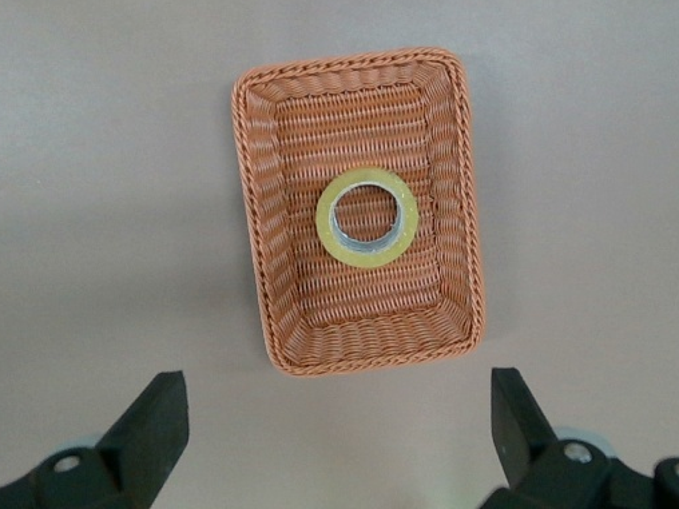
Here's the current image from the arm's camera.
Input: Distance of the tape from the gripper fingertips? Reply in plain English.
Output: Around 421 mm, I'd say.
